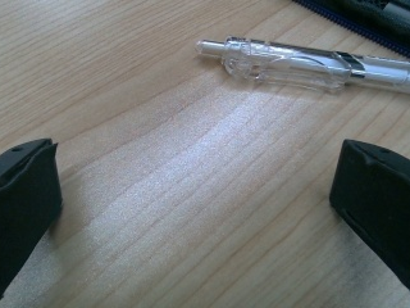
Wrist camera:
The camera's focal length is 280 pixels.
- the spot at pixel x=362, y=207 vs the spot at pixel x=264, y=79 farther: spot at pixel x=264, y=79
- the spot at pixel x=87, y=54 camera range (meters): 0.117
- sensor-to-spot at pixel x=71, y=116 distance (meters): 0.105
- the spot at pixel x=255, y=36 depth from viewpoint (meters): 0.130
- real distance the spot at pixel x=129, y=272 to the spot at pixel x=362, y=207 (meters): 0.071
- the spot at pixel x=373, y=72 depth value (meters): 0.116
- the spot at pixel x=129, y=272 depth from viewpoint (meters): 0.086
